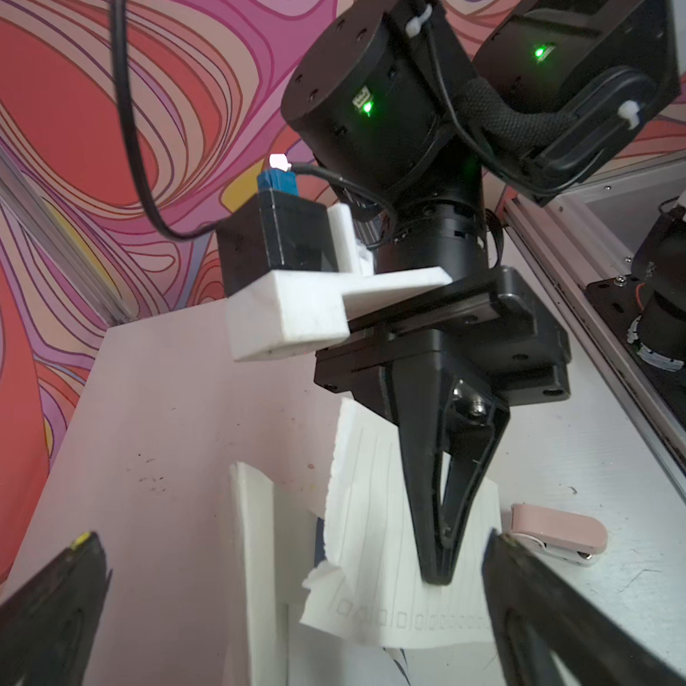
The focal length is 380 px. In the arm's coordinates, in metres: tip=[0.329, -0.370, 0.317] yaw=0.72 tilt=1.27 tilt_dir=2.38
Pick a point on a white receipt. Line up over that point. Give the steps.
White receipt: pixel (386, 564)
Going straight down, the gripper lands at: (321, 589)
Gap right in the picture: about 0.020 m
Gap up in the picture: about 0.011 m
Picture right, in the arm's axes = (cos(yaw), sin(yaw)) = (cos(0.72), sin(0.72)) = (0.752, 0.659)
Picture up, in the arm's axes = (-sin(yaw), cos(yaw)) = (-0.659, 0.752)
Move = gap right * picture right + gap up * picture up = 0.020 * (0.752, 0.659) + 0.011 * (-0.659, 0.752) = (0.008, 0.021) m
Target = tip + move = (0.329, -0.370) + (0.008, 0.021) = (0.337, -0.349) m
Length of the move = sqrt(0.008^2 + 0.021^2) = 0.022 m
Lined up before the move (within 0.02 m)? 0.022 >= 0.02, so no
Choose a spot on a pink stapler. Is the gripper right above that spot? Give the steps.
Pink stapler: pixel (555, 535)
Going straight down, the gripper lands at: (321, 589)
Gap right in the picture: about 0.141 m
Gap up in the picture: about 0.080 m
Picture right, in the arm's axes = (cos(yaw), sin(yaw)) = (cos(0.72), sin(0.72)) = (0.752, 0.659)
Picture up, in the arm's axes = (-sin(yaw), cos(yaw)) = (-0.659, 0.752)
Move = gap right * picture right + gap up * picture up = 0.141 * (0.752, 0.659) + 0.080 * (-0.659, 0.752) = (0.053, 0.153) m
Target = tip + move = (0.329, -0.370) + (0.053, 0.153) = (0.382, -0.217) m
Length of the move = sqrt(0.053^2 + 0.153^2) = 0.162 m
Lined up (within 0.02 m)? 0.162 >= 0.02, so no
